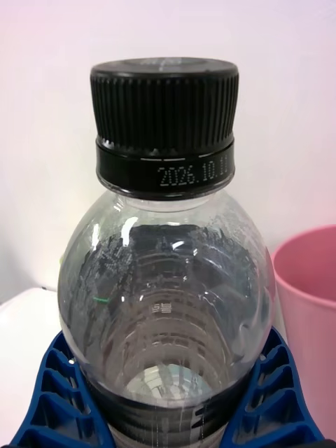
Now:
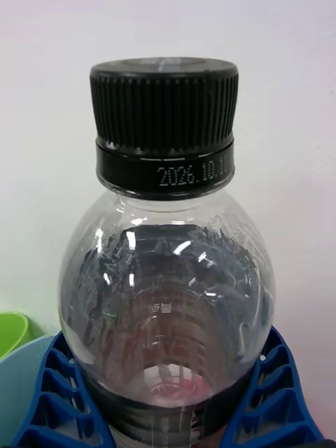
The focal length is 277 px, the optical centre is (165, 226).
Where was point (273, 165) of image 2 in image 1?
out of view
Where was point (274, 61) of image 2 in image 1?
out of view
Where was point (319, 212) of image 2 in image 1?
out of view
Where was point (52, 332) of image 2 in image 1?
hidden
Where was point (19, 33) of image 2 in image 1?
out of view
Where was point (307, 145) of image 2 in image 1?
out of view
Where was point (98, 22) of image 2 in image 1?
out of view
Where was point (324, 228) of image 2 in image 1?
out of view
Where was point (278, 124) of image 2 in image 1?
out of view
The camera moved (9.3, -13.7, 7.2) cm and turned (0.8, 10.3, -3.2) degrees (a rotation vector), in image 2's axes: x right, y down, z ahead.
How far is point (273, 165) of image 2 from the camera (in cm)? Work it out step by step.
Same point in image 1: out of view, so can't triangulate
Estimated depth ≈ 24.0 cm
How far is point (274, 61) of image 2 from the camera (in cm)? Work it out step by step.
Same point in image 1: out of view, so can't triangulate
Estimated depth ≈ 21.5 cm
